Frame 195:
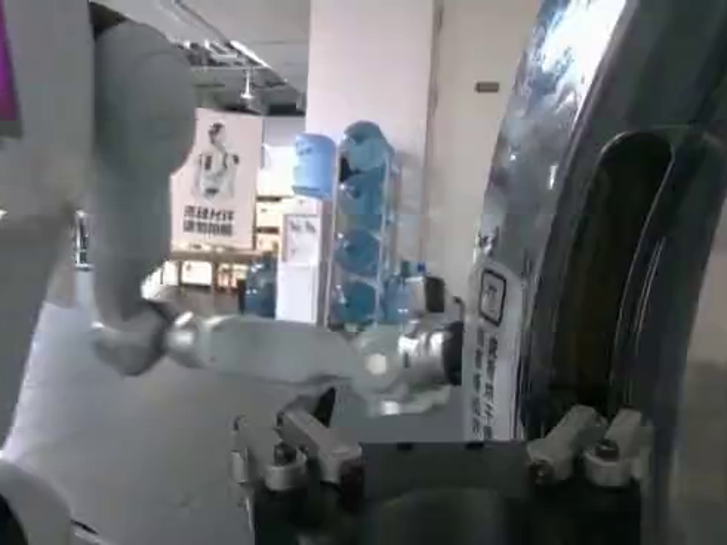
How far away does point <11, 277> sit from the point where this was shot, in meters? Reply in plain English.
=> The distance between the lens and point <11, 277> is 0.31 metres.
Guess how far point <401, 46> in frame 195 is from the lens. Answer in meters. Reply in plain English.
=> The range from the camera to point <401, 46> in frame 195 is 3.76 metres.
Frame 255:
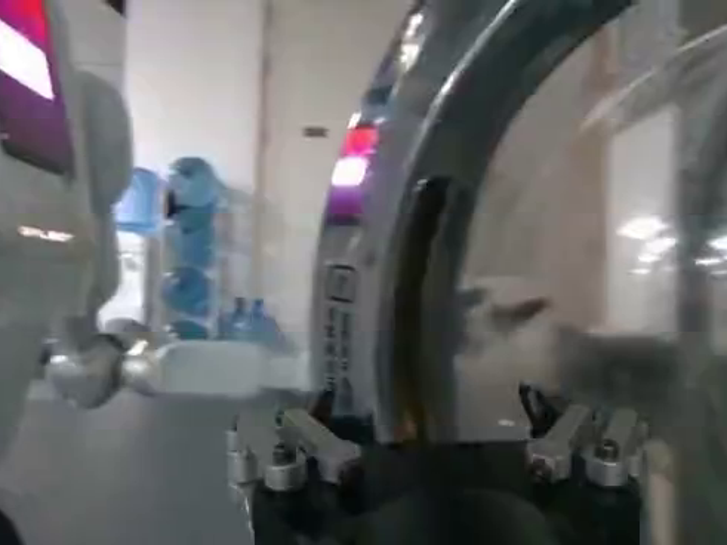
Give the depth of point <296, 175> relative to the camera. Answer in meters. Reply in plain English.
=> Point <296, 175> sits 3.94 metres from the camera.
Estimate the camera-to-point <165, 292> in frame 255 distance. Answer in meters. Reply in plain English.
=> Along the camera's viewing axis, point <165, 292> in frame 255 is 3.36 metres out.
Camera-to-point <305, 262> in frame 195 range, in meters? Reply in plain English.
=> Relative to the camera, point <305, 262> in frame 195 sits at a depth of 3.49 metres.
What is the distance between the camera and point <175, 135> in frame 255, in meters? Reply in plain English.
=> Point <175, 135> in frame 255 appears at a camera distance of 3.82 metres.
